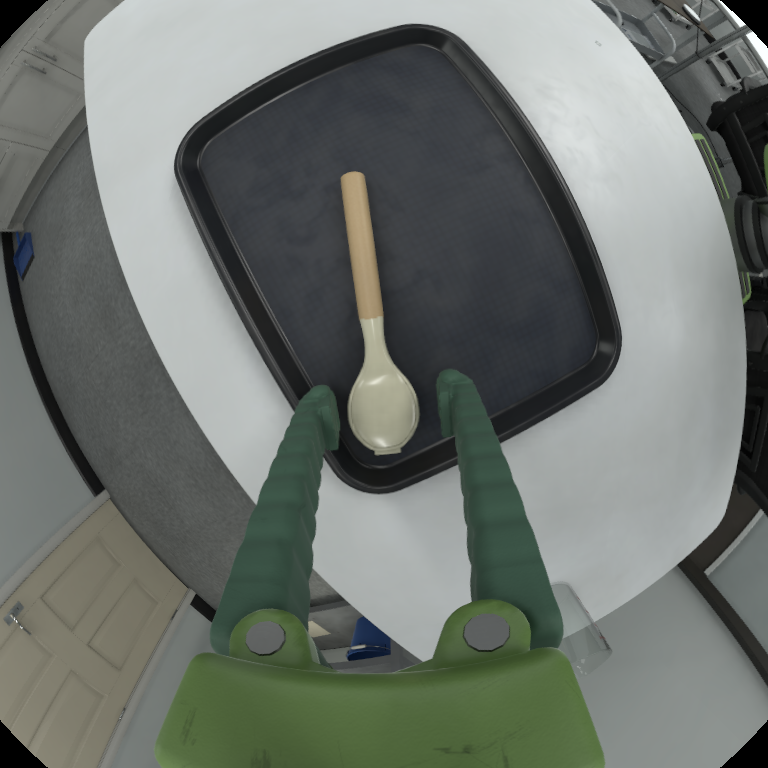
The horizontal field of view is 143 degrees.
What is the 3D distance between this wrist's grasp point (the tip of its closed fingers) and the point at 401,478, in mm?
81

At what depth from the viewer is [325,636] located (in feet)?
4.48

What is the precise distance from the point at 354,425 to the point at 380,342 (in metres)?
0.07

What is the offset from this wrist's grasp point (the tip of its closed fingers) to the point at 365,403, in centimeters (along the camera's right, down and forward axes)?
(-1.6, -0.1, -0.2)

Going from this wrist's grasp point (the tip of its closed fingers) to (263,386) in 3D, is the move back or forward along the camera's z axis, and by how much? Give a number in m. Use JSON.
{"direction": "forward", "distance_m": 0.035}

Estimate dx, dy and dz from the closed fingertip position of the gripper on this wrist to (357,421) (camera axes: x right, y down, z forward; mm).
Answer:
(-22, 12, -5)

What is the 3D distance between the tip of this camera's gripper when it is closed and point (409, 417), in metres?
0.02

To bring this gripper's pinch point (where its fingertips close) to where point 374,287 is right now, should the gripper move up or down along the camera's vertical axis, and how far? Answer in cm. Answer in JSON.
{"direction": "up", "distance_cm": 8.6}

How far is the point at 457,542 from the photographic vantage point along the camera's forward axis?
12.49 inches

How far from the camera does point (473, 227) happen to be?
0.23 m

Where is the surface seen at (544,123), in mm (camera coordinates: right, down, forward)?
(156, -253, 193)

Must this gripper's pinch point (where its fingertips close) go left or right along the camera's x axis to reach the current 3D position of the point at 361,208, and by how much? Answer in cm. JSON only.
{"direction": "left", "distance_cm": 1.9}

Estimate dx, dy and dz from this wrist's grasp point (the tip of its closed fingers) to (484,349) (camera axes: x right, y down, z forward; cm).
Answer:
(8.4, -4.5, 2.1)

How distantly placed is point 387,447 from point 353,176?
0.21 meters

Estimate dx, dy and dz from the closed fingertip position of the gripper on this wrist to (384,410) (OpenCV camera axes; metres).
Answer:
(-0.002, 0.004, -0.005)

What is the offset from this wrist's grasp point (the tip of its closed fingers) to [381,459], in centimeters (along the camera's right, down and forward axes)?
(-0.5, 5.5, 5.0)

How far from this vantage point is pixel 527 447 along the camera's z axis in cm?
28.3

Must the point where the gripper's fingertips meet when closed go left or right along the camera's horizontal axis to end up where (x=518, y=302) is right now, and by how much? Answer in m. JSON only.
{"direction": "right", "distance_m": 0.114}

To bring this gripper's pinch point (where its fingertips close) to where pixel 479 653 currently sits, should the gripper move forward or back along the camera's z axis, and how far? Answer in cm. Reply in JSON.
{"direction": "back", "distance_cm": 19.4}
